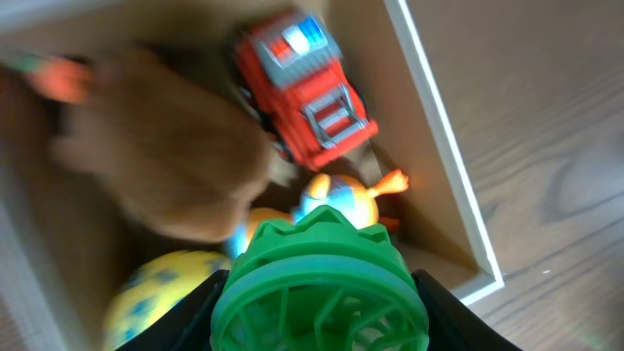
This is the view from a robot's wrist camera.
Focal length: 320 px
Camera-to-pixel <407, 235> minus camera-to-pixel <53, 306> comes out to 11.0cm.
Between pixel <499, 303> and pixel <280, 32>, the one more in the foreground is pixel <280, 32>.
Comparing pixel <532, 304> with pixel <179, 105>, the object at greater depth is pixel <532, 304>.
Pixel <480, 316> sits 26.8cm from the camera.
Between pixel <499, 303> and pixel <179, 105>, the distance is 29.3cm.
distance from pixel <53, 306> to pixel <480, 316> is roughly 29.2cm
